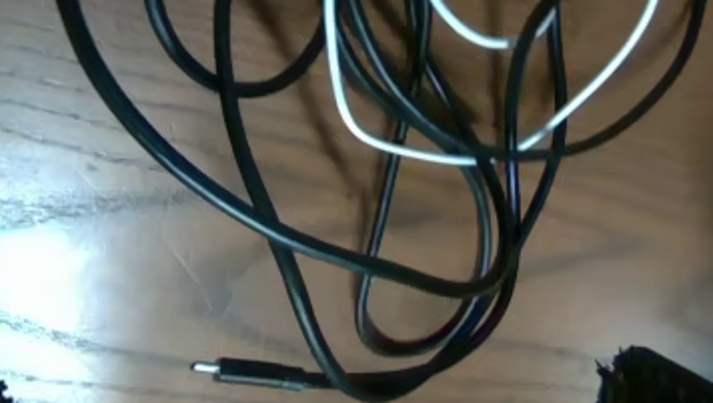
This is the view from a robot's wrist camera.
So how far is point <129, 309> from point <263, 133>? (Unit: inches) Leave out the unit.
3.2
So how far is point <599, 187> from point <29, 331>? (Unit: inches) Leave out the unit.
9.2
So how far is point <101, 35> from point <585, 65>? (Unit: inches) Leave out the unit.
7.1
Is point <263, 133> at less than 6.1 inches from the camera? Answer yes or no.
No.
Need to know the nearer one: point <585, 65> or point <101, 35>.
point <101, 35>
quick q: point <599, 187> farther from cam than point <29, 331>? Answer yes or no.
Yes.
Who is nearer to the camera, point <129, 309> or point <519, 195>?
point <129, 309>
